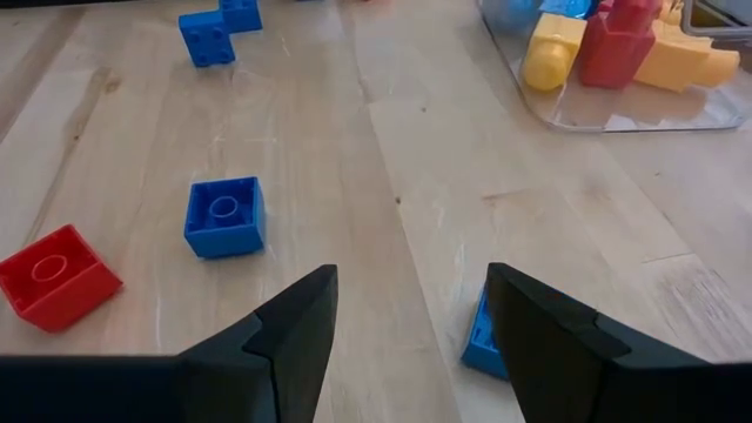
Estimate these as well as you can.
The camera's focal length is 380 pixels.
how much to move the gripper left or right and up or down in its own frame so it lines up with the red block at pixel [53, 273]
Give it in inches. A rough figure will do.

left by 6, down by 1

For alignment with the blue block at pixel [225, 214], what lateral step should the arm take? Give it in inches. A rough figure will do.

left by 3

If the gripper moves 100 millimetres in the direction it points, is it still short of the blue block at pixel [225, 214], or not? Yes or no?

No

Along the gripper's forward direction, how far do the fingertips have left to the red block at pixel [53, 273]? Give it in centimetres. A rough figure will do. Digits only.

5

